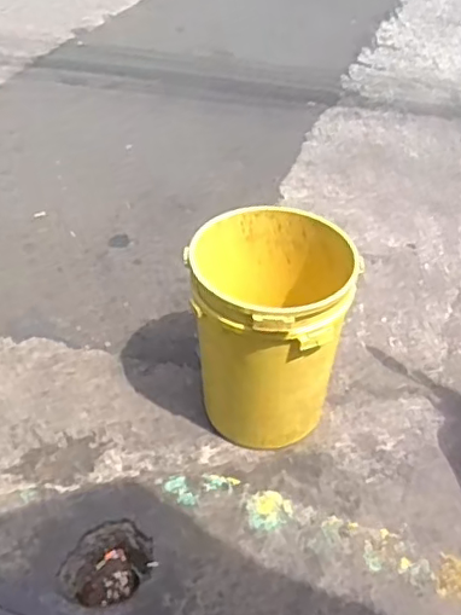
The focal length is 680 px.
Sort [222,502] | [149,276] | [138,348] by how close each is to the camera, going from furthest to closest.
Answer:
[149,276], [138,348], [222,502]

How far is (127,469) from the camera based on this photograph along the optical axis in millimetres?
1936

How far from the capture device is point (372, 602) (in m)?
1.625

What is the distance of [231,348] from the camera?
1702 mm

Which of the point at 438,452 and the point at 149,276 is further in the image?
the point at 149,276

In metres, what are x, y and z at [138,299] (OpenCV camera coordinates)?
(-0.325, -0.029, 2.413)

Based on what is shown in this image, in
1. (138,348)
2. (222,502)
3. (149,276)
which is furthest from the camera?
(149,276)

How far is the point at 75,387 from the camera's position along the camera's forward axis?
2137mm

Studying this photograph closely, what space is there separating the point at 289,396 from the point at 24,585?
2.634 ft

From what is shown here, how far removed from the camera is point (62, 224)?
270.0cm

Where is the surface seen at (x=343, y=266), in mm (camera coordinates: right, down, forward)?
(315, -114, 1874)

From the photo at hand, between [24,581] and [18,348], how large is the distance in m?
0.810

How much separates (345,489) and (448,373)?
0.601 m

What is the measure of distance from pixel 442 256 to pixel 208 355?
123.4 centimetres

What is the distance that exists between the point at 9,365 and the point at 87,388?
0.281 meters

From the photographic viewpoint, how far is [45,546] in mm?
1761

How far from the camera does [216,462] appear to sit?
1945 millimetres

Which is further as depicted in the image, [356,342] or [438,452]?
[356,342]

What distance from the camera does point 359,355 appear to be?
223.1cm

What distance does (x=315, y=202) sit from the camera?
281.3cm

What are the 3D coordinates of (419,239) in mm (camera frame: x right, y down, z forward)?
(754, -270, 2665)

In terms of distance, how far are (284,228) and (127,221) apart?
3.269 ft

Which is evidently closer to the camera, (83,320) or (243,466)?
(243,466)
